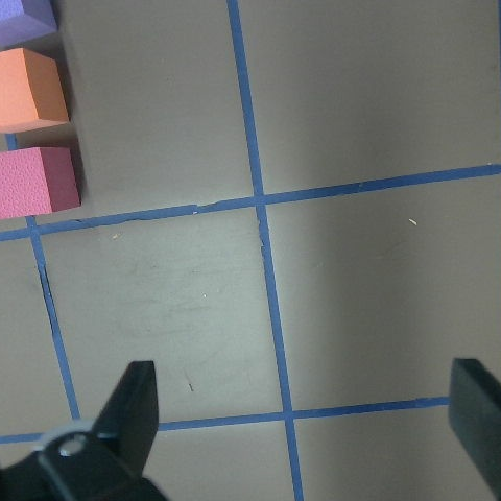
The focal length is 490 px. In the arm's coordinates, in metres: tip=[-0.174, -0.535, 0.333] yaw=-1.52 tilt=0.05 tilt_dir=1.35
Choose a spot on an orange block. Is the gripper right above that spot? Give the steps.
Orange block: at (14, 88)
Where the gripper would land: (303, 223)
Offset right in the image ≈ -0.250 m
Offset up in the image ≈ 0.129 m
Image right, in the arm's axes = (cos(yaw), sin(yaw)) = (cos(-1.52), sin(-1.52)) = (0.051, -0.999)
Image up, in the arm's axes = (-sin(yaw), cos(yaw)) = (0.999, 0.051)
Move = offset right · image right + offset up · image up = -0.250 · (0.051, -0.999) + 0.129 · (0.999, 0.051) = (0.116, 0.256) m
New position = tip + move = (-0.174, -0.535) + (0.116, 0.256) = (-0.058, -0.279) m
Length of the move = √(0.116² + 0.256²) = 0.281 m
Lined up (within 0.02 m)? 0.281 ≥ 0.02, so no
